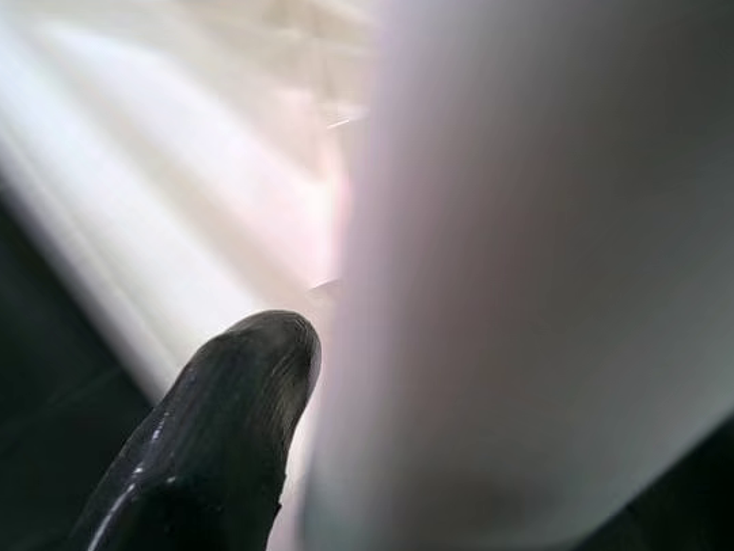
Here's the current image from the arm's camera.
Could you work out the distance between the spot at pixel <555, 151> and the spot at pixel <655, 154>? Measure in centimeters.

Just about 1.7 cm.

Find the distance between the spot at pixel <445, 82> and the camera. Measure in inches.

I'd say 4.0 in.

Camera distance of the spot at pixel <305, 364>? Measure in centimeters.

8.2 cm, roughly.

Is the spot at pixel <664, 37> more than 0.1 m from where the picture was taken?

No

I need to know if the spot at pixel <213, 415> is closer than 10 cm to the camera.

Yes

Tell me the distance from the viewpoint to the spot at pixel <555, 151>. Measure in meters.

Maybe 0.100 m.

